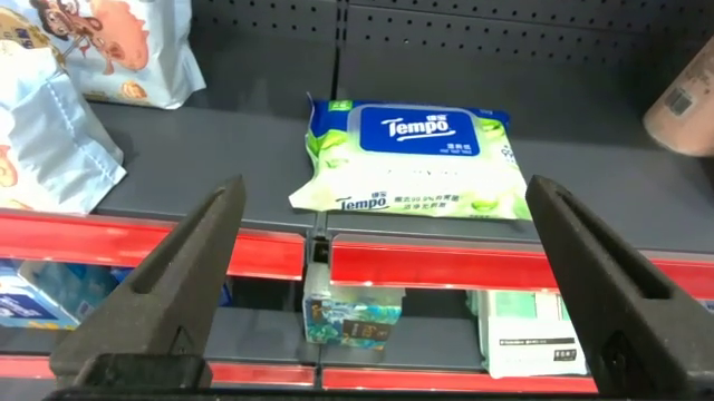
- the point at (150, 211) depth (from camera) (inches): 11.6
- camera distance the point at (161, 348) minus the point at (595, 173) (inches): -12.3
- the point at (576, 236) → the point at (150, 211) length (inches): 11.8
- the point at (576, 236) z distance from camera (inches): 3.7
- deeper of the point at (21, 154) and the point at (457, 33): point at (457, 33)
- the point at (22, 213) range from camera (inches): 10.9
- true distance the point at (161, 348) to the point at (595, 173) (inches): 16.8
